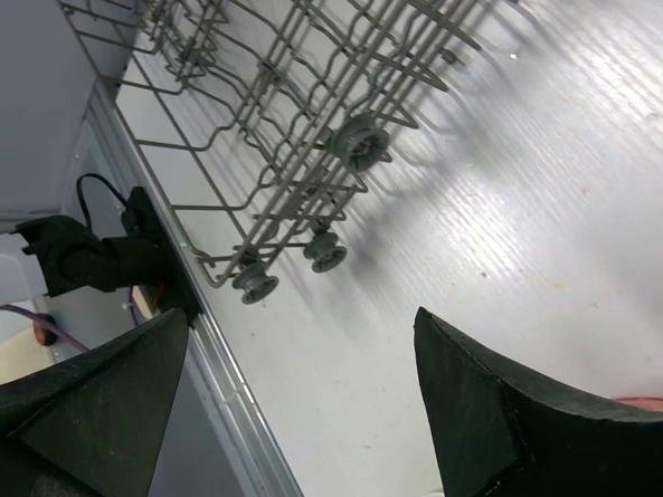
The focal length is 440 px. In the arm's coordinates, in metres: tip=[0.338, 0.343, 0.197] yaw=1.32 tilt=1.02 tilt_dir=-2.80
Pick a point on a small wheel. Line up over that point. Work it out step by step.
Small wheel: pixel (254, 282)
Going straight down, the gripper lands at: (499, 275)
Error right in the picture ≈ -0.125 m
Error up in the picture ≈ -0.005 m
Picture right, in the arm's axes = (cos(yaw), sin(yaw)) = (cos(1.32), sin(1.32)) = (0.248, 0.969)
Picture up, in the arm's axes = (-sin(yaw), cos(yaw)) = (-0.969, 0.248)
Move = error right · picture right + error up · picture up = -0.125 · (0.248, 0.969) + (-0.005) · (-0.969, 0.248) = (-0.026, -0.122) m
New position = tip + move = (0.338, 0.343) + (-0.026, -0.122) = (0.312, 0.221) m
Length of the move = √((-0.026)² + (-0.122)²) = 0.125 m
Lined up to begin with (within 0.02 m)? 0.125 ≥ 0.02, so no
